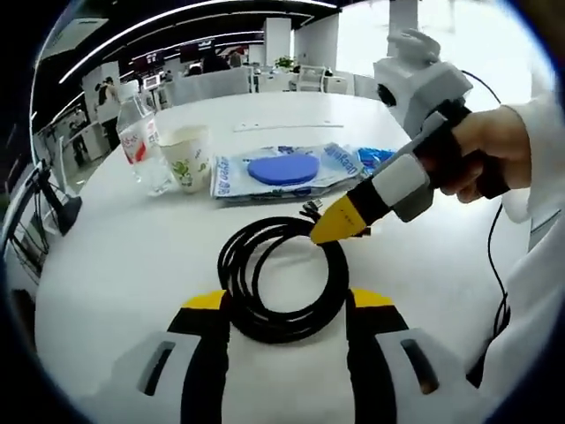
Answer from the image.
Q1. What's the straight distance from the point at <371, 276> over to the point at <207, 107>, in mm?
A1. 791

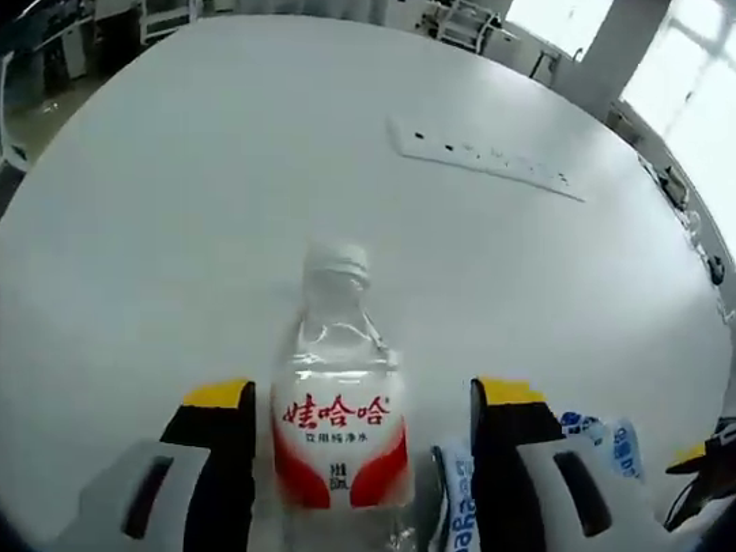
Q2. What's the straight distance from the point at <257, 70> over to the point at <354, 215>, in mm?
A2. 277

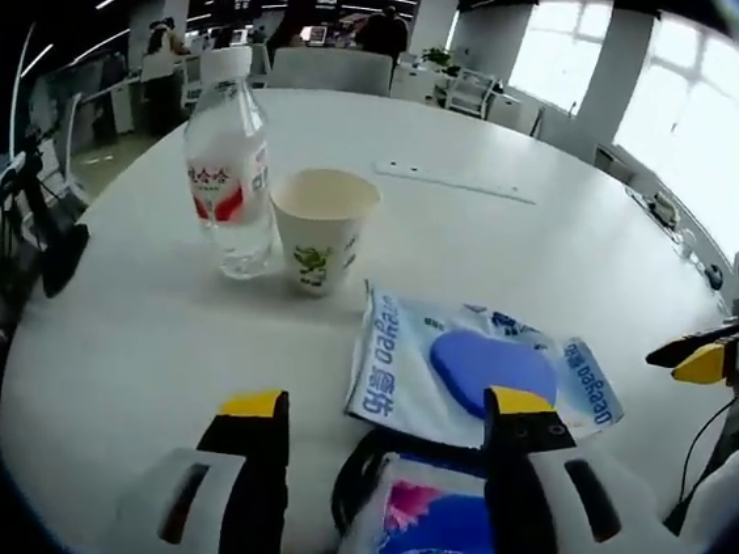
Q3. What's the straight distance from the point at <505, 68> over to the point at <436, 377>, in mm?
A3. 4766

